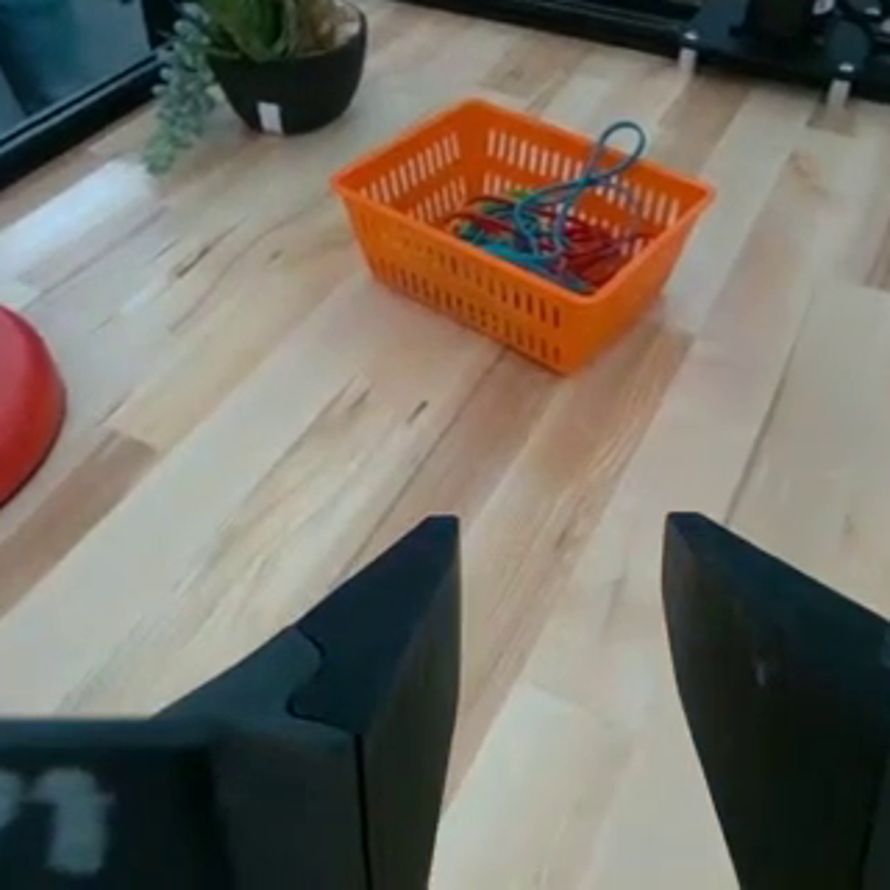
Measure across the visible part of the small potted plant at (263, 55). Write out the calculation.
Real size ~ 12.0 cm
Opposite edges: (162, 44), (361, 66)
Size in the image = sqrt((361 - 162)**2 + (66 - 44)**2) = 200 px
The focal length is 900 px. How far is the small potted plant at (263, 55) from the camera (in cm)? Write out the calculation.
Distance = focal length * real size / size in the image = 900 * 12.0 / 200 = 54.0 cm
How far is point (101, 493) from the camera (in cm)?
36.6
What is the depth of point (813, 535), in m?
0.353
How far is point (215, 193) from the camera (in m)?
0.527
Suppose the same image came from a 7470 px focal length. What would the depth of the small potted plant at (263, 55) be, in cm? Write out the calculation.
Distance = focal length * real size / size in the image = 7470 * 12.0 / 200 = 448.2 cm
